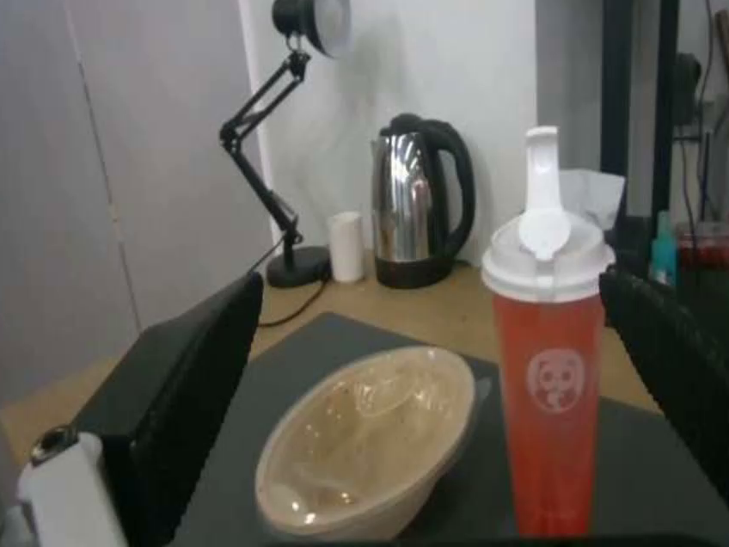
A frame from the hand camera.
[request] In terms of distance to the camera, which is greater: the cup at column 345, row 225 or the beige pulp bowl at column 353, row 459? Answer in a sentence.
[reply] Comparing the beige pulp bowl at column 353, row 459 and the cup at column 345, row 225, the more distant object is the cup.
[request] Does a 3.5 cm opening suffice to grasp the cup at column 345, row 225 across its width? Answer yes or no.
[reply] No
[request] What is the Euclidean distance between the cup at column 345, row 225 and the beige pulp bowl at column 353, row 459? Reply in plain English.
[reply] Straight-line distance, the cup at column 345, row 225 to the beige pulp bowl at column 353, row 459: 453 mm.
